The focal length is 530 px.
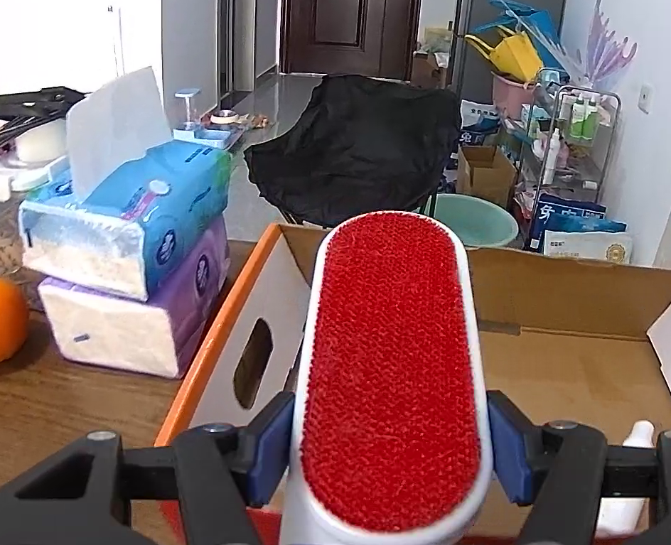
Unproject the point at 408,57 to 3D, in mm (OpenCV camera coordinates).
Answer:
(575, -1783, 4139)

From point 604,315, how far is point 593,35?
6.724ft

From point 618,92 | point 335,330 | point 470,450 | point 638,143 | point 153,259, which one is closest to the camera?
point 470,450

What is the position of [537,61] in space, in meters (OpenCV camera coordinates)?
(0.878, -0.947, 2.116)

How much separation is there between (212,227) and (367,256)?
9.60 inches

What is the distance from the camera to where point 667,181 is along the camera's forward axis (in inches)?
50.70

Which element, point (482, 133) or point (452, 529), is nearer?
point (452, 529)

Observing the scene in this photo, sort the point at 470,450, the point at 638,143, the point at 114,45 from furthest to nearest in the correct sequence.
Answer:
the point at 114,45
the point at 638,143
the point at 470,450

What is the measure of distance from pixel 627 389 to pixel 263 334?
0.26m

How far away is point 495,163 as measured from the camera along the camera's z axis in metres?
2.15

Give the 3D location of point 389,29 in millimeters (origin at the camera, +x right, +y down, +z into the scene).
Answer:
(407, -2009, 4064)

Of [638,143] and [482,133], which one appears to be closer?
[638,143]

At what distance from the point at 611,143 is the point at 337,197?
105.7cm

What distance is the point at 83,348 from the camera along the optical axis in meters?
0.33

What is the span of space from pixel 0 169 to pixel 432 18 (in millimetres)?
4249

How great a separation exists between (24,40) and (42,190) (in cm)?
278.5

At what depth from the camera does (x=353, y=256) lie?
0.567ft

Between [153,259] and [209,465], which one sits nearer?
[209,465]

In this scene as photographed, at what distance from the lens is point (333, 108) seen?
5.160 ft

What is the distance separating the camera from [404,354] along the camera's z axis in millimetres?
142

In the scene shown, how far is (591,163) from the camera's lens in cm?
171.2

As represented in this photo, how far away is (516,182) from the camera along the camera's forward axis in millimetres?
2021

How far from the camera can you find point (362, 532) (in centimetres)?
10.7
